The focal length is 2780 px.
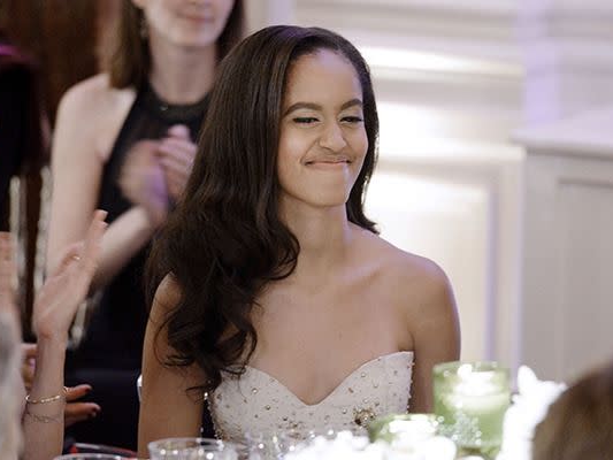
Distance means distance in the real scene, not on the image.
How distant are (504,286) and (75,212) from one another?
2203 millimetres

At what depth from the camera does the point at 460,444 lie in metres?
4.13

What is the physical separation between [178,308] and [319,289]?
0.31 m

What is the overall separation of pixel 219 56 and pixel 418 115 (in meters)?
1.88

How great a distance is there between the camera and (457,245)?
28.7ft

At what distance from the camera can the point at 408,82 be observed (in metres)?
8.66

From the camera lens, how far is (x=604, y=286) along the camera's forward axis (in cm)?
783

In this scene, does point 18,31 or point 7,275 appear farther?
point 18,31

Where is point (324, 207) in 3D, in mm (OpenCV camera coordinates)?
(34, -42, 5138)

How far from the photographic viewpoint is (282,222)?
5.14 metres

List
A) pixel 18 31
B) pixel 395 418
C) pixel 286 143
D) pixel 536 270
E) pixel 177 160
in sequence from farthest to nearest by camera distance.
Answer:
1. pixel 18 31
2. pixel 536 270
3. pixel 177 160
4. pixel 286 143
5. pixel 395 418

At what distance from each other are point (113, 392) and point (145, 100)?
3.35 ft

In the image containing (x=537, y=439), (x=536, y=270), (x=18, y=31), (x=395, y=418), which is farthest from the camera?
(x=18, y=31)

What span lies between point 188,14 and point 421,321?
5.32ft

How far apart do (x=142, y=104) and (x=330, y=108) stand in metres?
1.97

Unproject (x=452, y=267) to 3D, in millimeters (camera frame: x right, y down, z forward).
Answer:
(462, 118, 8776)

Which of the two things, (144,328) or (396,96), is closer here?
(144,328)

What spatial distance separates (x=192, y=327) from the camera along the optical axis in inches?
198

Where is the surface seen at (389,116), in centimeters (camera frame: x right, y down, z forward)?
(26, -35, 869)

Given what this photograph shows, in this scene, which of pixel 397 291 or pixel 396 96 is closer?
pixel 397 291

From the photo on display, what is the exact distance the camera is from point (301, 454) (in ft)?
13.1

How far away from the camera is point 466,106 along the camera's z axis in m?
8.60

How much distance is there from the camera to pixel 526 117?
849 centimetres
